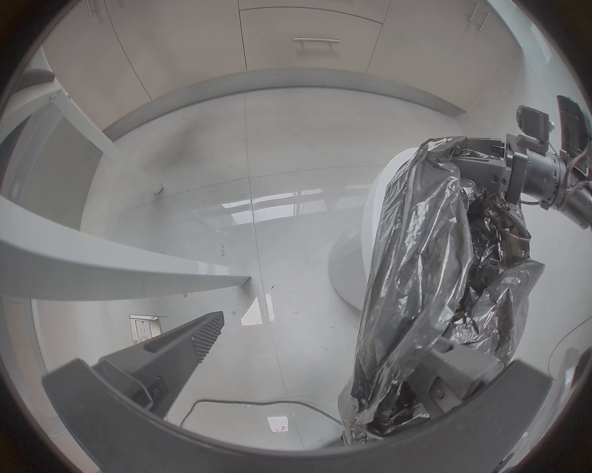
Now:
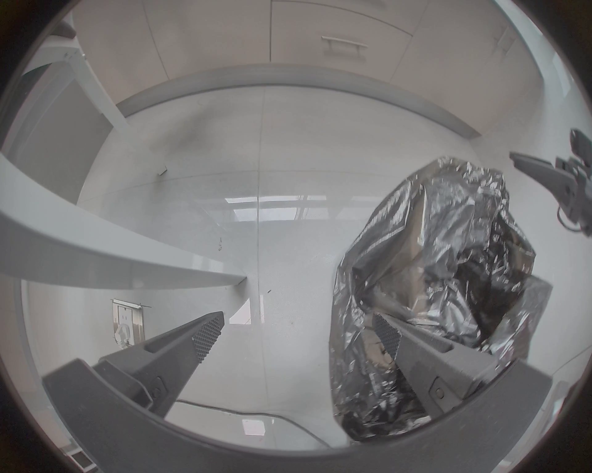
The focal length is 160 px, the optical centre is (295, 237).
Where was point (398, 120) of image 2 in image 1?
[379, 107]
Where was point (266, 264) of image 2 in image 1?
[267, 262]
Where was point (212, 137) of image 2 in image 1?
[201, 149]
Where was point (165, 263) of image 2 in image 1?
[179, 269]
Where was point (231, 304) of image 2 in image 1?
[240, 304]
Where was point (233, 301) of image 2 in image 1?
[241, 301]
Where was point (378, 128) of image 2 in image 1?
[360, 118]
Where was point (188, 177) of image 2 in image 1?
[184, 191]
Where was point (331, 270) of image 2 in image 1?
[330, 259]
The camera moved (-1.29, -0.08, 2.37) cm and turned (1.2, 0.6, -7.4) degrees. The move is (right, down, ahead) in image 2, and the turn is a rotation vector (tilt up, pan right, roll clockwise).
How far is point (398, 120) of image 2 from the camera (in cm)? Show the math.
In image 1: (379, 107)
Lens distortion: too large to triangulate
Depth by eye ≈ 51.0 cm
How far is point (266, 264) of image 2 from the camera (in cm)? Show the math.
In image 1: (267, 262)
Lens distortion: small
Without the rotation = (267, 262) rotated by (-1.2, -0.6, 7.4) degrees = (262, 262)
Disparity in x = 262 − 266 = -4 px, too small to triangulate
Depth by eye ≈ 31.8 cm
